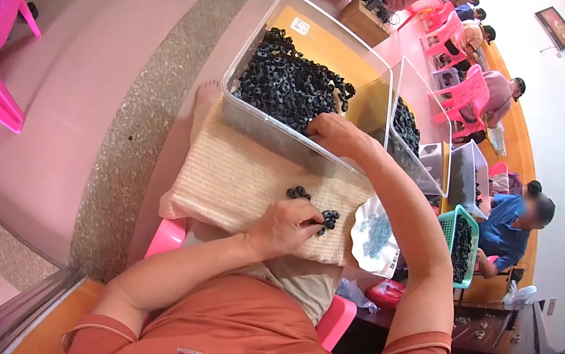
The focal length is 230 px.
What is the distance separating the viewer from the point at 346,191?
0.52m

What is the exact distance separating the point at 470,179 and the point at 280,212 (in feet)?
2.83

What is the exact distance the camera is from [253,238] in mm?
332

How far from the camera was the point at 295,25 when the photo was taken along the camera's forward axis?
1.766ft

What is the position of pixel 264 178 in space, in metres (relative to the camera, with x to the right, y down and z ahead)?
(-0.033, 0.003, 0.431)

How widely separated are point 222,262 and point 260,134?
22.7 centimetres

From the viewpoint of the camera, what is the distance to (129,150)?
2.417 feet

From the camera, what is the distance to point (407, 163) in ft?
1.65

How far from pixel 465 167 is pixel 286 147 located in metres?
0.84

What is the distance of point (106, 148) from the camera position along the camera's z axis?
0.69 meters

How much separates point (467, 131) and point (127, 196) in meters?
2.85

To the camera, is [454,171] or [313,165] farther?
[454,171]

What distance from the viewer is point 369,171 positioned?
1.140ft

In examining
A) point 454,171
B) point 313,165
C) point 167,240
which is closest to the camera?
point 167,240

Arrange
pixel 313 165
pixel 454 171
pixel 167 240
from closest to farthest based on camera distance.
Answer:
pixel 167 240 → pixel 313 165 → pixel 454 171

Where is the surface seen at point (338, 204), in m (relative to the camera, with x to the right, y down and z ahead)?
(0.124, 0.062, 0.506)

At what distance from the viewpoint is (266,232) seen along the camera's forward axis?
0.33 metres

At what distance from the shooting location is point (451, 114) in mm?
1791

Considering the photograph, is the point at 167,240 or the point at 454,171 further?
the point at 454,171

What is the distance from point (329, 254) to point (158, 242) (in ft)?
1.12

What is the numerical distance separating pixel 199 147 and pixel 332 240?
0.33 m

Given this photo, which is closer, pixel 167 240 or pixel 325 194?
pixel 167 240

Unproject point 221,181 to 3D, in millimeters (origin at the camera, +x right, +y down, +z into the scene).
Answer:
(-105, 8, 396)
